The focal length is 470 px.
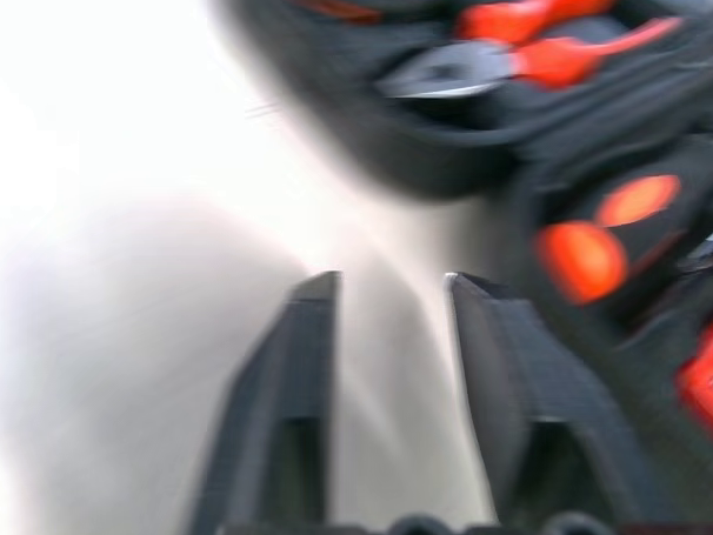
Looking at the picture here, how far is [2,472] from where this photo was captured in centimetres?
8.9

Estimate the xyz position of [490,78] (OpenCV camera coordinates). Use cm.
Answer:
(4.2, -6.0, 14.7)

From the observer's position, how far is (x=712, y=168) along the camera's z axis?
14.3 cm

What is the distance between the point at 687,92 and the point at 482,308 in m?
0.14

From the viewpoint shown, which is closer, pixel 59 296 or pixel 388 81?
pixel 59 296

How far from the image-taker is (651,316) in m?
0.12

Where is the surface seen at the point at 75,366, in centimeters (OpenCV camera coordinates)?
(-6.2, 2.2, 10.2)

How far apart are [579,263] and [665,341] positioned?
0.03m

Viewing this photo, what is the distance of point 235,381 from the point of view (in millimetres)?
66

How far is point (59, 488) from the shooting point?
0.09 m

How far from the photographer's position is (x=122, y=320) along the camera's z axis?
11.0 cm

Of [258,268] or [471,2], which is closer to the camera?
[258,268]

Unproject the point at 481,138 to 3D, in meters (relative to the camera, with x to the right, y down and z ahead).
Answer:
(0.036, -0.038, 0.135)

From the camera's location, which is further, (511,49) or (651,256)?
(511,49)

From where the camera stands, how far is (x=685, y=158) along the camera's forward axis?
146mm

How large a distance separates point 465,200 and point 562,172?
0.03m

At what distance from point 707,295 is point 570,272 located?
0.04 meters

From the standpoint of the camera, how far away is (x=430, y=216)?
0.15 m

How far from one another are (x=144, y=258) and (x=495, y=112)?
11.1 centimetres

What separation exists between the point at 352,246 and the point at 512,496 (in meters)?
0.08

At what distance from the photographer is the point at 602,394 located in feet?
0.21
